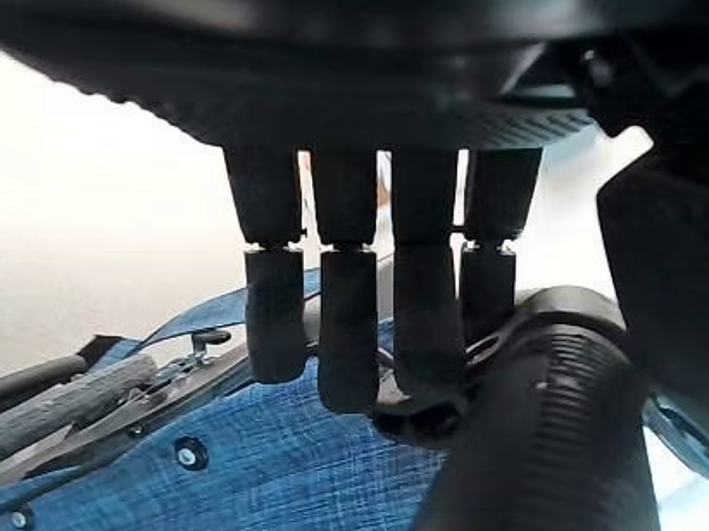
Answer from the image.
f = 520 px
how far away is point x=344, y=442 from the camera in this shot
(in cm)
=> around 19.1 cm
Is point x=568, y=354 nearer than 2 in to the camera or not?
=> no
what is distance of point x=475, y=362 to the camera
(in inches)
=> around 4.3 in
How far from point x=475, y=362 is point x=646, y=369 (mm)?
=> around 40 mm
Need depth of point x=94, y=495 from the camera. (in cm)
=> around 24.6 cm
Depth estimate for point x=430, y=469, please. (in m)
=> around 0.179 m
